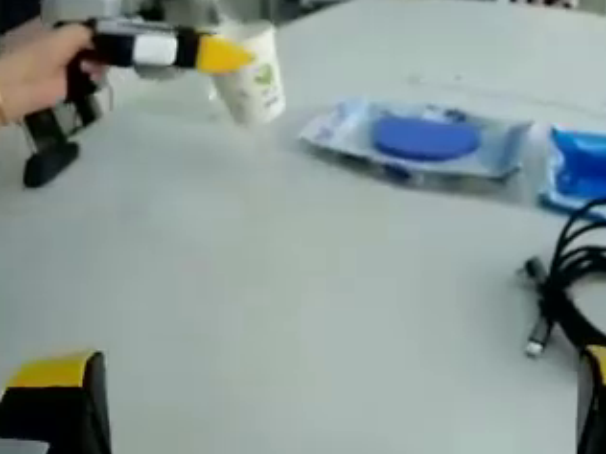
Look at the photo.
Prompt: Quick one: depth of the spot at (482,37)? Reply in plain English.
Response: The camera sees the spot at (482,37) at a depth of 59.9 cm.

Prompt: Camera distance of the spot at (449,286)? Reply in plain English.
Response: The camera is separated from the spot at (449,286) by 24.0 cm.

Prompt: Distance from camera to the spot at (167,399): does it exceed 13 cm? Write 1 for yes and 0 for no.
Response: 1

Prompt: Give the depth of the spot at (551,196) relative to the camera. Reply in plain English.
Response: The spot at (551,196) sits 26.5 cm from the camera.

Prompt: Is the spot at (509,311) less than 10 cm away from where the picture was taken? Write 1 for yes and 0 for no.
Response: 0

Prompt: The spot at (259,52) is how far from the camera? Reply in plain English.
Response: Measured from the camera, the spot at (259,52) is 31.6 cm away.

